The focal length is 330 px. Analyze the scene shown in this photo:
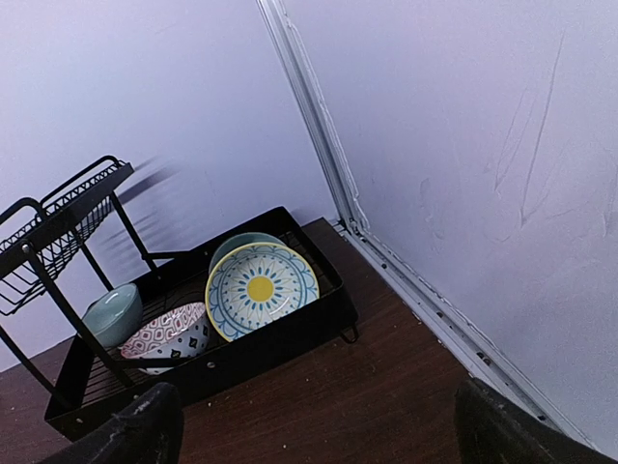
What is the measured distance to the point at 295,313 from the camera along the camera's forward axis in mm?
295

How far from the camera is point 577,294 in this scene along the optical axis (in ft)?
0.535

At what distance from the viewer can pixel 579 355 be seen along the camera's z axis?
165 mm

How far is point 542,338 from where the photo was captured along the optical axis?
20.5cm

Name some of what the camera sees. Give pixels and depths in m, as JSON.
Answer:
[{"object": "dish rack", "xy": [280, 339], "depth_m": 0.305}]

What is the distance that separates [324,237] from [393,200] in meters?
0.168

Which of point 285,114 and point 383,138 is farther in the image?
point 285,114

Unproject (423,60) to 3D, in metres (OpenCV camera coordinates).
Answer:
(0.090, -0.137, 0.233)

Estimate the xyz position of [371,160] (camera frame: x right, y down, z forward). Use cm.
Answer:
(7.8, -9.1, 42.8)

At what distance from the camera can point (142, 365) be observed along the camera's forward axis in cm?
27.4

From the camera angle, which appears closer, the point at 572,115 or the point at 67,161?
the point at 572,115

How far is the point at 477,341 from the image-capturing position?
10.76 inches

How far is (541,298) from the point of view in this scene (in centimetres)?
20.0

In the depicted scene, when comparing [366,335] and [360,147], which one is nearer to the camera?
[366,335]

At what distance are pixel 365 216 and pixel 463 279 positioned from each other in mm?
257

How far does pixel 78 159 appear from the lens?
1.525ft

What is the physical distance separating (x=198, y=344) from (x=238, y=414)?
8.4cm

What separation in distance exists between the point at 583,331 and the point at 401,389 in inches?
6.43
